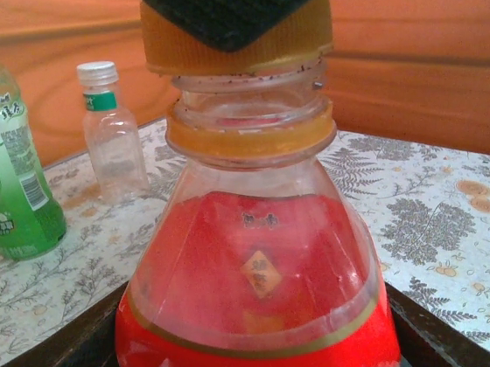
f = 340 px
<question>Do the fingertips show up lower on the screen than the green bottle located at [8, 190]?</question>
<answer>Yes.</answer>
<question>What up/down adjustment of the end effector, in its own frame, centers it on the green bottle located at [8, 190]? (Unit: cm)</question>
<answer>Move the gripper 7.0 cm down.</answer>
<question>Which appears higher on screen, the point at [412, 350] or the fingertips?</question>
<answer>In the 2D image, the fingertips appear higher than the point at [412, 350].</answer>
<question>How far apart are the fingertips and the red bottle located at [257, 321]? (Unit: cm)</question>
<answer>3.4 cm in a straight line.</answer>
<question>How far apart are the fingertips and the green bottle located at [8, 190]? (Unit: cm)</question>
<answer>29.9 cm in a straight line.</answer>
